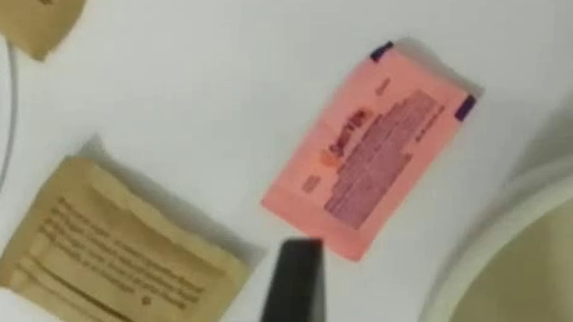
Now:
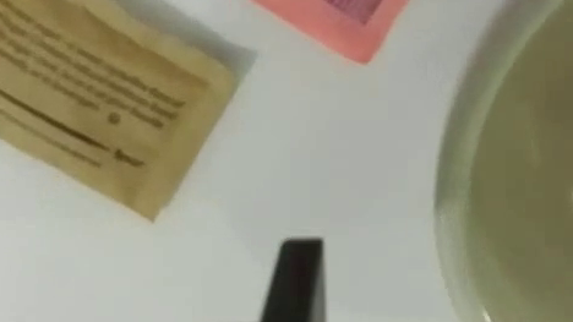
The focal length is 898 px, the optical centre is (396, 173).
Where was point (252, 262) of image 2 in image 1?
out of view
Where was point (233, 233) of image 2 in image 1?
out of view
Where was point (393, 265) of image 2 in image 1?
out of view
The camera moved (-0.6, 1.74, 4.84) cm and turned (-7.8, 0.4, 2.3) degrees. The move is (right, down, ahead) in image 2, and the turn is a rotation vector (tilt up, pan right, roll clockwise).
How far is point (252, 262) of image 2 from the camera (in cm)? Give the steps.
In image 1: out of view, so can't triangulate
Estimated depth ≈ 24.7 cm
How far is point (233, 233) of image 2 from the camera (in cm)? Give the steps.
In image 1: out of view, so can't triangulate
Estimated depth ≈ 24.3 cm
